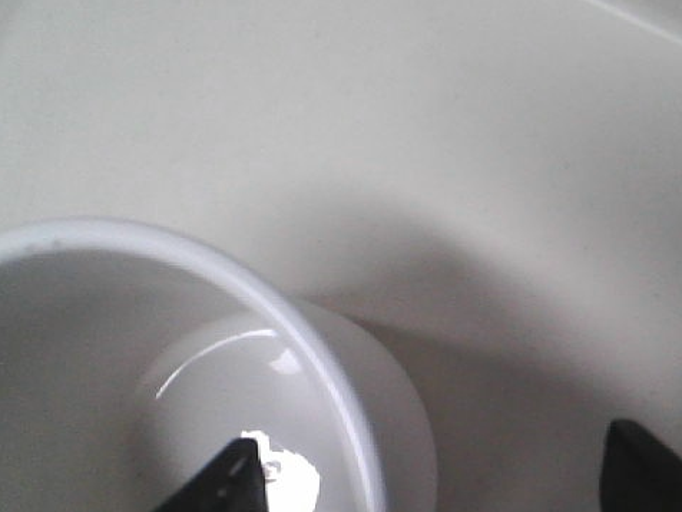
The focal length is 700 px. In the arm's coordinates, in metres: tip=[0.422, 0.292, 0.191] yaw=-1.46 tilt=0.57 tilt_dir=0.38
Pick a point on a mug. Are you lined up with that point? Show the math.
Mug: at (318, 350)
Spot straight below the gripper: (485, 463)
Error right in the image ≈ -0.014 m
Error up in the image ≈ 0.021 m
Image right, in the arm's axes = (cos(yaw), sin(yaw)) = (cos(-1.46), sin(-1.46)) = (0.111, -0.994)
Image up, in the arm's axes = (-sin(yaw), cos(yaw)) = (0.994, 0.111)
Move = error right × image right + error up × image up = -0.014 × (0.111, -0.994) + 0.021 × (0.994, 0.111) = (0.019, 0.016) m
Goal = tip + move = (0.422, 0.292) + (0.019, 0.016) = (0.441, 0.308) m
Distance to move = √(0.019² + 0.016²) = 0.025 m
Lined up (within 0.02 m)? 0.025 ≥ 0.02, so no
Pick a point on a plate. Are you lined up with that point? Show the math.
Plate: at (546, 136)
Spot straight below the gripper: (485, 463)
Error right in the image ≈ 0.019 m
Error up in the image ≈ 0.082 m
Image right, in the arm's axes = (cos(yaw), sin(yaw)) = (cos(-1.46), sin(-1.46)) = (0.111, -0.994)
Image up, in the arm's axes = (-sin(yaw), cos(yaw)) = (0.994, 0.111)
Move = error right × image right + error up × image up = 0.019 × (0.111, -0.994) + 0.082 × (0.994, 0.111) = (0.084, -0.010) m
Goal = tip + move = (0.422, 0.292) + (0.084, -0.010) = (0.506, 0.282) m
Distance to move = √(0.084² + (-0.010)²) = 0.085 m
Lined up (within 0.02 m)? 0.085 ≥ 0.02, so no
